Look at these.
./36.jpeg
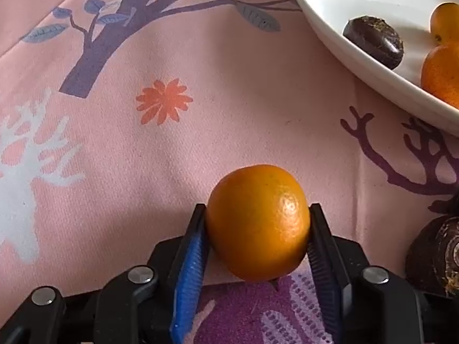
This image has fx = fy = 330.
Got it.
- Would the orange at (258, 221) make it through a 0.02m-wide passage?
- nope
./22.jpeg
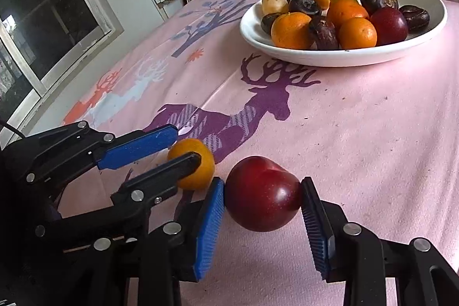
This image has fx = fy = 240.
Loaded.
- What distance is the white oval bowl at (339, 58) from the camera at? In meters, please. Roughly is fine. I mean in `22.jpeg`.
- 0.18m
